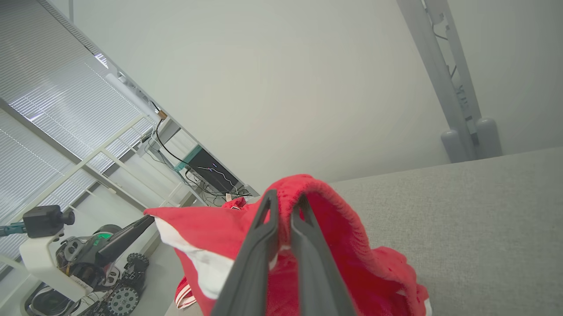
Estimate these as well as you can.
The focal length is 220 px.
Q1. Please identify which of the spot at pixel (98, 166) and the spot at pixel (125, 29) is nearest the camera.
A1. spot at pixel (125, 29)

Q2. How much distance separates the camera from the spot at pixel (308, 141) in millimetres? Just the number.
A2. 779

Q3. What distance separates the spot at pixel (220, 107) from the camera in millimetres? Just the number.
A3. 848

